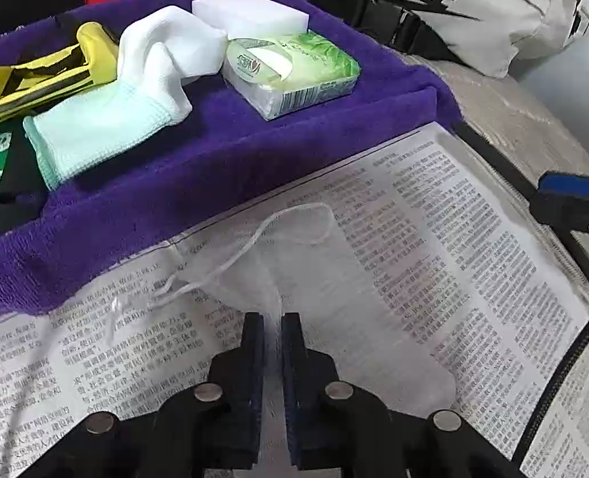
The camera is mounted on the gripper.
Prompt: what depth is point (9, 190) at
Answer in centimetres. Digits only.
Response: 12.0

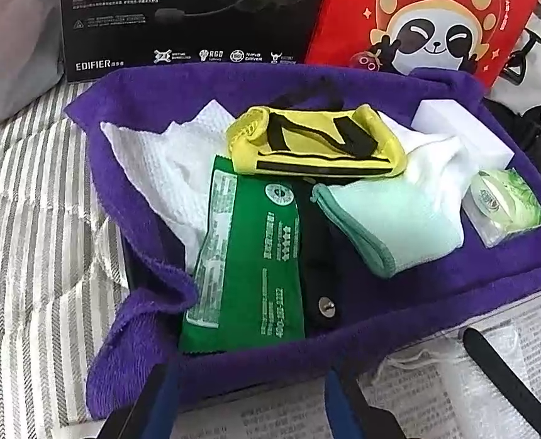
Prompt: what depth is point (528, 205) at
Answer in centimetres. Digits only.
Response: 24.5

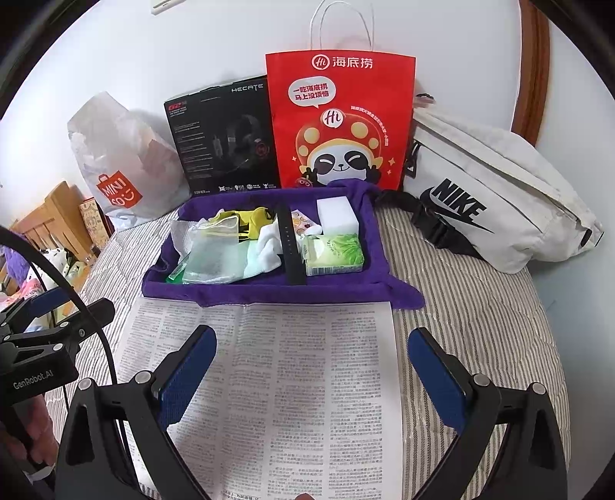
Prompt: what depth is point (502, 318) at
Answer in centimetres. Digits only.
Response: 24.8

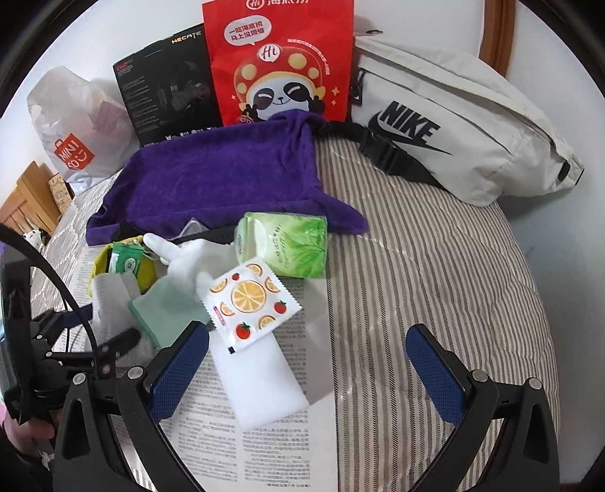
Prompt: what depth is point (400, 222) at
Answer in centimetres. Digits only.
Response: 25.3

